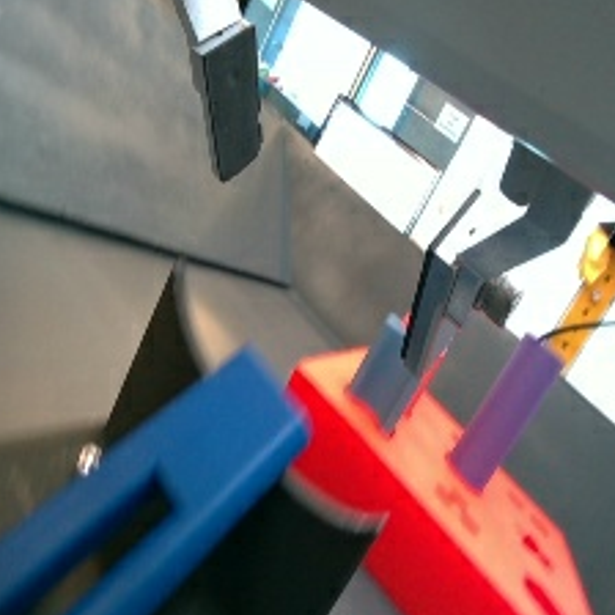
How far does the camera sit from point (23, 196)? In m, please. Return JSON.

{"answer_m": 0.299}

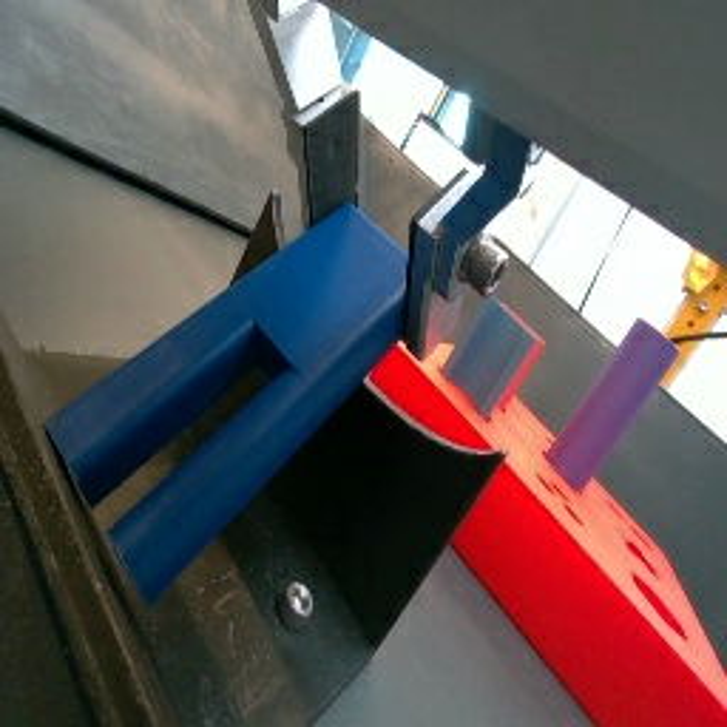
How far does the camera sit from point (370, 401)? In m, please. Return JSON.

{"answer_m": 0.155}

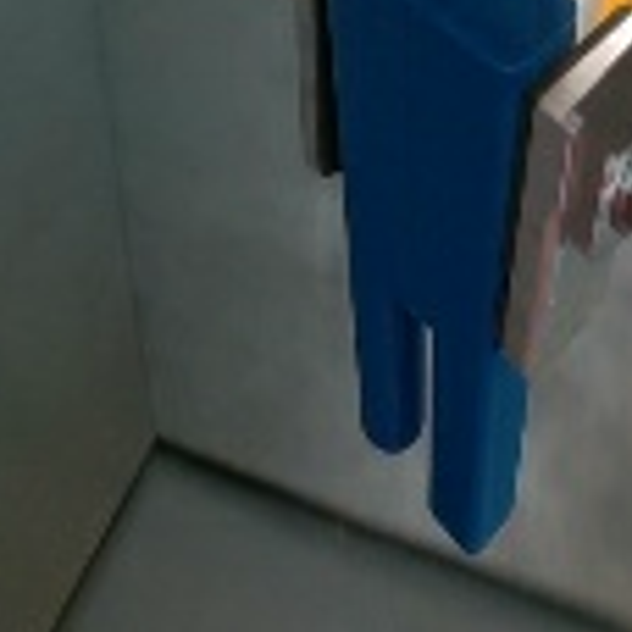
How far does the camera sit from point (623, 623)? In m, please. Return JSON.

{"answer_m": 0.407}

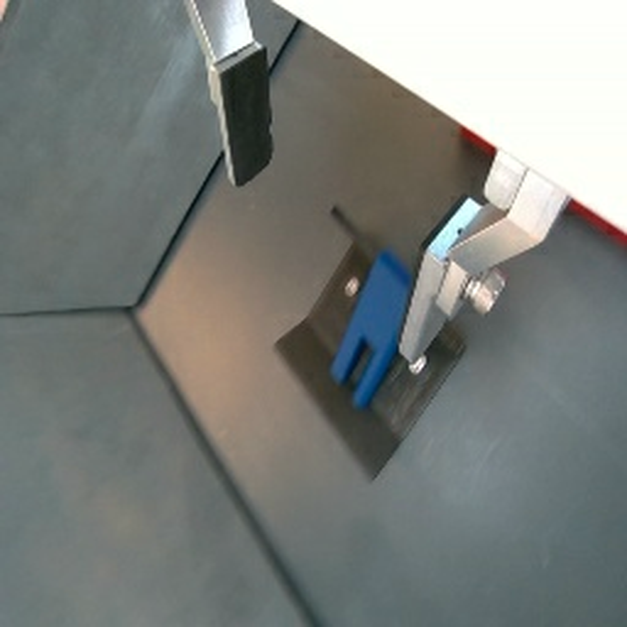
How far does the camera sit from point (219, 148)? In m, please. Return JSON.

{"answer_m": 0.415}

